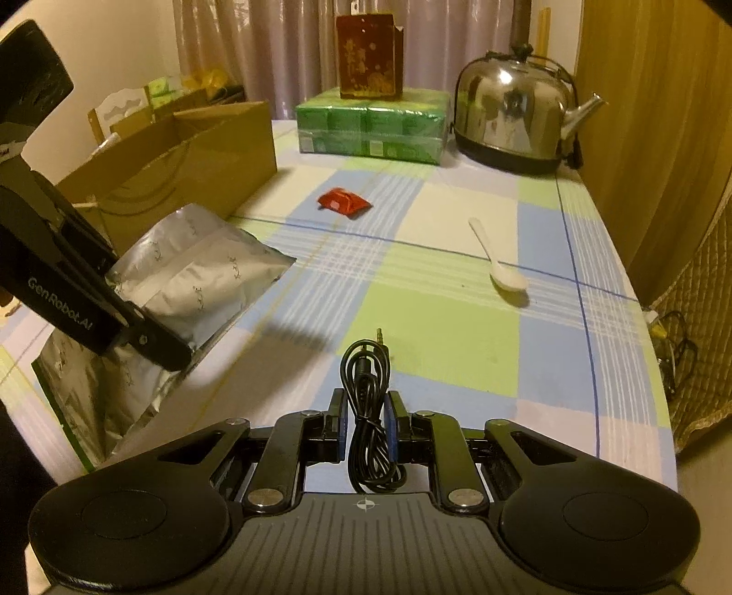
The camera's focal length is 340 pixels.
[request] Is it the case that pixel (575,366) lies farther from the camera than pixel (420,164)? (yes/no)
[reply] no
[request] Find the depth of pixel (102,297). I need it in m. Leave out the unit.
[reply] 0.112
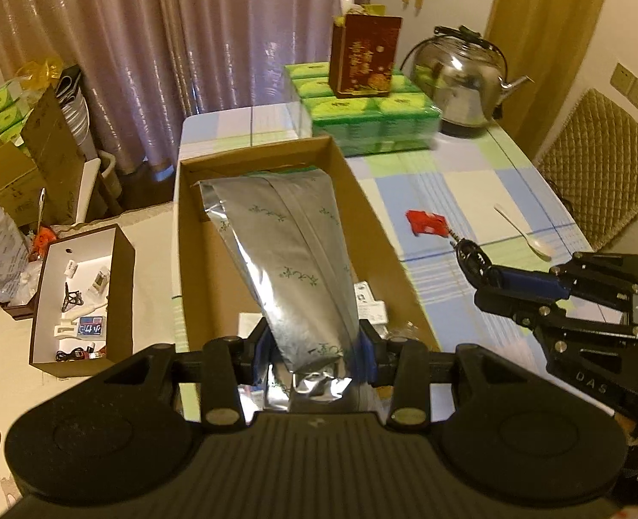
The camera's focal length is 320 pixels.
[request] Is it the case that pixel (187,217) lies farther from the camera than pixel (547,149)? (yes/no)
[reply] no
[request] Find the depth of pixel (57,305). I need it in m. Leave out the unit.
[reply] 0.616
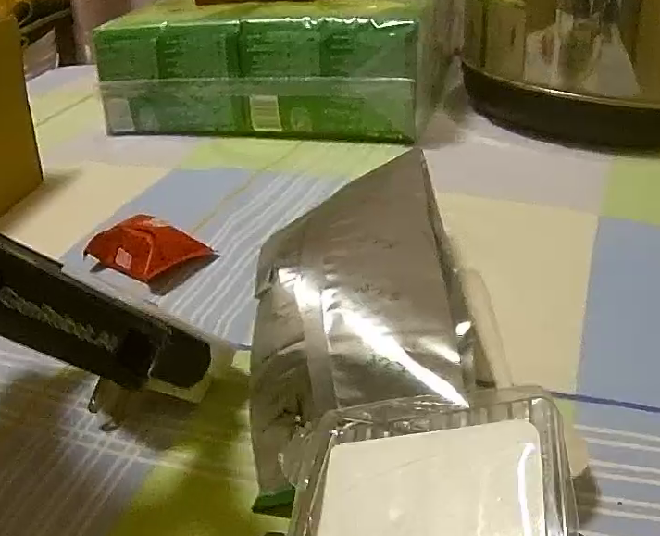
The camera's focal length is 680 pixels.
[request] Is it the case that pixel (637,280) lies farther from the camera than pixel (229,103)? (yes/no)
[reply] no
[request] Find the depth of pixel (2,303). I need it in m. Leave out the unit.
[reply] 0.176
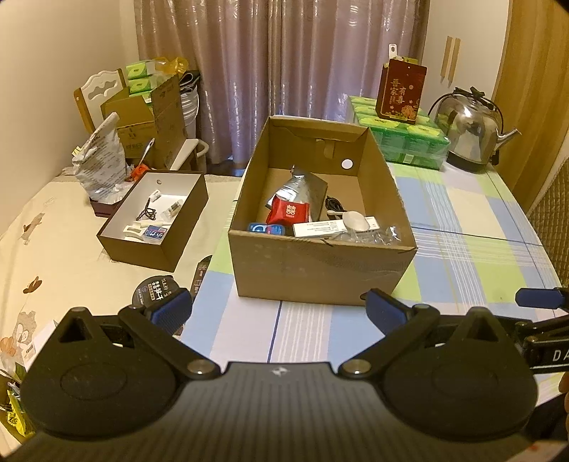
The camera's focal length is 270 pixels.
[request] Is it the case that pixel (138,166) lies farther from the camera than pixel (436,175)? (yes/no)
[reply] yes
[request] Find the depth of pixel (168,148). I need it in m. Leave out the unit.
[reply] 1.147
